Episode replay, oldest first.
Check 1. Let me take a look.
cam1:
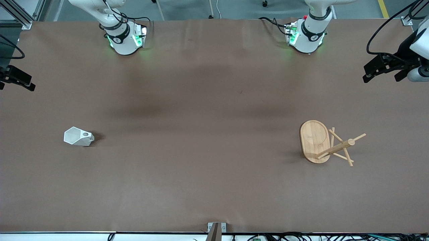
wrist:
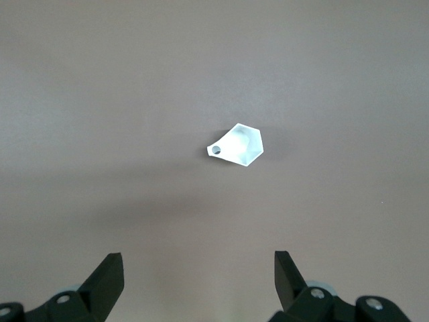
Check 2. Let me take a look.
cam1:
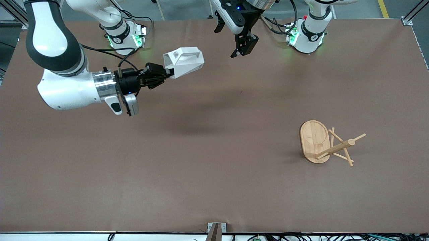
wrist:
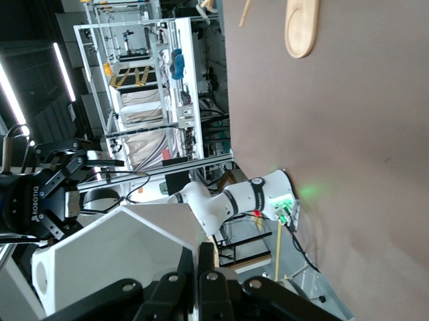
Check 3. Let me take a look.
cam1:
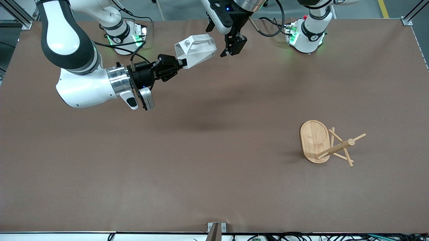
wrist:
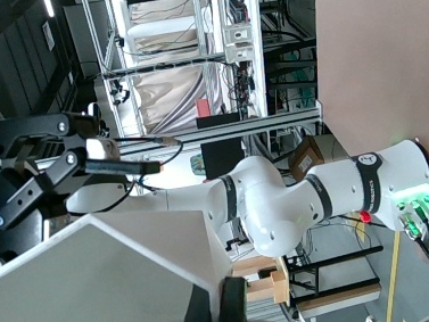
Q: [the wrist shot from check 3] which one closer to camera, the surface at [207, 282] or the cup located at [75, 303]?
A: The surface at [207, 282] is nearer the lens.
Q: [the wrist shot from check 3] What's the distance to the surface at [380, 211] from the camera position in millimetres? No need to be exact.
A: That's 944 millimeters.
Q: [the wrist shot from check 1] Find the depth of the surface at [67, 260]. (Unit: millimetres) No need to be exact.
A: 647 millimeters.
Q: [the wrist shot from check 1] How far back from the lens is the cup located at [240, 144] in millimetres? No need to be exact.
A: Maybe 593 millimeters.
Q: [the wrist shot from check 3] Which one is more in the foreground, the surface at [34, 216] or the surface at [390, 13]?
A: The surface at [34, 216] is closest.
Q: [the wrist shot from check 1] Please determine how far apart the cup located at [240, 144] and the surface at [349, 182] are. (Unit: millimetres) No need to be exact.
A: approx 280 millimeters
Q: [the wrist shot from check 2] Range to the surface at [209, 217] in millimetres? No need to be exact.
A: The surface at [209, 217] sits about 862 millimeters away.
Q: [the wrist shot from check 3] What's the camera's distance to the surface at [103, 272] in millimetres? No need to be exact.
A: It's 191 millimeters away.
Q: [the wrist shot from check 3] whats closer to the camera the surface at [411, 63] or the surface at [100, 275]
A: The surface at [100, 275] is closer.
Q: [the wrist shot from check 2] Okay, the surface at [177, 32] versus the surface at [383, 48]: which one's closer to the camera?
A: the surface at [383, 48]
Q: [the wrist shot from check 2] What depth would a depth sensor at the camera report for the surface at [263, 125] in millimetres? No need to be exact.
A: Estimated at 1149 millimeters.
